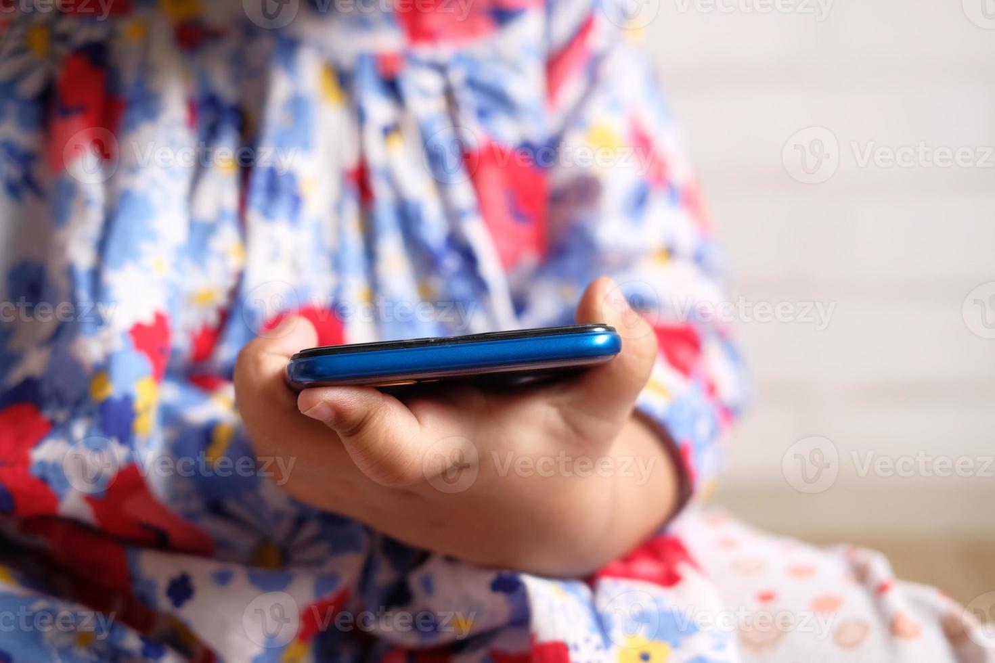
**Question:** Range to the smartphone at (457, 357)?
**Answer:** It's about 26.9 centimeters away.

